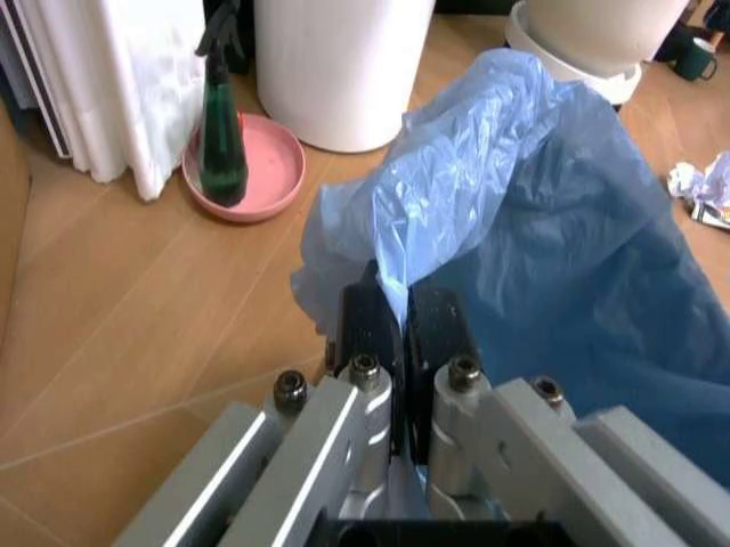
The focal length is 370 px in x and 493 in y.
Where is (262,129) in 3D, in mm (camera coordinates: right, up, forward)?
(-189, 210, 715)

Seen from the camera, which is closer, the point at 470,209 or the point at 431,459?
the point at 431,459

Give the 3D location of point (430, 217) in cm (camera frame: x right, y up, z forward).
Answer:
(2.3, 1.4, 12.2)

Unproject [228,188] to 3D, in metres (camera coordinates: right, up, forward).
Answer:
(-0.213, 0.103, 0.595)

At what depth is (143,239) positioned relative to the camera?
1.823 feet

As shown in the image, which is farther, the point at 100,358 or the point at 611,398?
the point at 100,358

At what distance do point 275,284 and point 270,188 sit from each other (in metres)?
0.160

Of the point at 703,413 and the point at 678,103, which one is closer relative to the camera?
the point at 703,413

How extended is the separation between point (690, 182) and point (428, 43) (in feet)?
2.474

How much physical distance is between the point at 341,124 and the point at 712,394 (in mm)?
626

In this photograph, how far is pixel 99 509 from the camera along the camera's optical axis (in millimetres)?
384

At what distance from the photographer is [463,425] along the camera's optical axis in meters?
0.085

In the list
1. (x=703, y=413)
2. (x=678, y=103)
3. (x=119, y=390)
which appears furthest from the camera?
(x=678, y=103)

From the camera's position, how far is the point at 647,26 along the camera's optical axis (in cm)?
88.8

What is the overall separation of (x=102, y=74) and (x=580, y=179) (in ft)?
1.896

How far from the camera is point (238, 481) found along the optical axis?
0.073 metres

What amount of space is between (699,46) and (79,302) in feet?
6.436

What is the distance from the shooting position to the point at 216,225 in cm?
59.8

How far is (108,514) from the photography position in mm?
384

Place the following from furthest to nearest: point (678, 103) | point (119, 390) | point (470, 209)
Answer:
point (678, 103), point (119, 390), point (470, 209)

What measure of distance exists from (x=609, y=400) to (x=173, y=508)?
26.2 centimetres

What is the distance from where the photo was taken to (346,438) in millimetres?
78

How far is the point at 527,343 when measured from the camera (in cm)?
25.8
